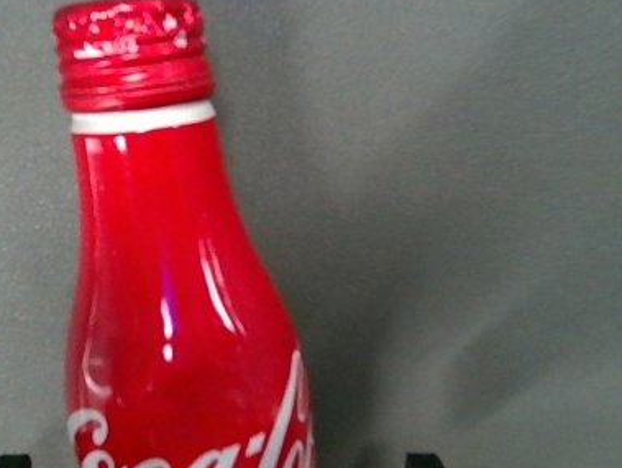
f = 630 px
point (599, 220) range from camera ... 15.9 cm.
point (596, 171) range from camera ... 15.5 cm.
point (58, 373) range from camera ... 15.8 cm.
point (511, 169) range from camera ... 15.3 cm.
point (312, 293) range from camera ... 15.7 cm.
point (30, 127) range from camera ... 14.1 cm.
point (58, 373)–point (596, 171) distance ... 14.2 cm.
